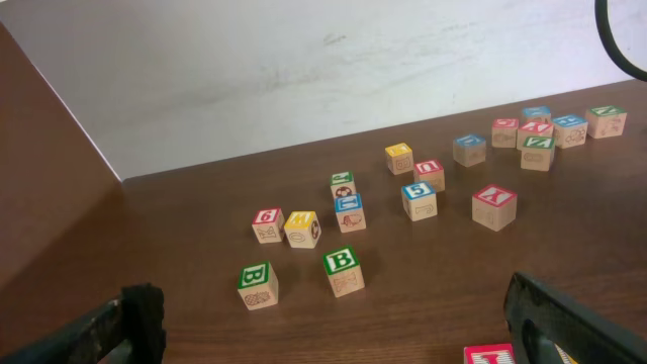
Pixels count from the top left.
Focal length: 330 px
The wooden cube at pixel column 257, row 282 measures 4 cm across.
